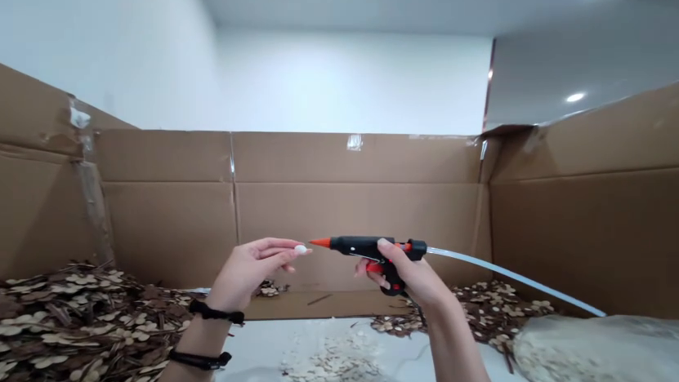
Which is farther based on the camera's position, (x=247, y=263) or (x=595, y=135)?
(x=595, y=135)

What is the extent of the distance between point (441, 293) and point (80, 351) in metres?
0.56

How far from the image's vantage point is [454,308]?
0.833ft

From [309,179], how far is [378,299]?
0.49 metres

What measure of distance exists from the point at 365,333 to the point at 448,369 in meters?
0.32

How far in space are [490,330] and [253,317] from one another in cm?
54.6

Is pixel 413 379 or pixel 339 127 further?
pixel 339 127

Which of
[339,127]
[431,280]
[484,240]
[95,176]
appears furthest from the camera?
[339,127]

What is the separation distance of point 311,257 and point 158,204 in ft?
1.68

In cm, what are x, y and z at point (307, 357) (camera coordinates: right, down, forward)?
(-5.6, 39.6, 39.1)

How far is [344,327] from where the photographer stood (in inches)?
20.17

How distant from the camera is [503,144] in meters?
0.81

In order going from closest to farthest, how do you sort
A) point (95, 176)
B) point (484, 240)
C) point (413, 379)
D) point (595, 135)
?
point (413, 379) < point (595, 135) < point (95, 176) < point (484, 240)

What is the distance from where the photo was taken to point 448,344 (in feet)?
0.79

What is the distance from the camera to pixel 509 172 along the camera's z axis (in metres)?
0.75

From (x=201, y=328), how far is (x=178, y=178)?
63.5 cm

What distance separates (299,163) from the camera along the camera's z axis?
29.12 inches

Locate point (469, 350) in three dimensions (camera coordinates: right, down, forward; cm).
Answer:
(13.2, 21.2, 23.3)

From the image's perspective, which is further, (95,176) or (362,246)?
(95,176)

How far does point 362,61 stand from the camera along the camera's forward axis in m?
1.84

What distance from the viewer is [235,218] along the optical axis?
27.88 inches

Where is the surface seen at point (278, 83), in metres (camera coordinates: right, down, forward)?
(-0.407, -0.898, 1.834)

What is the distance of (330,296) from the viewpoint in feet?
2.24
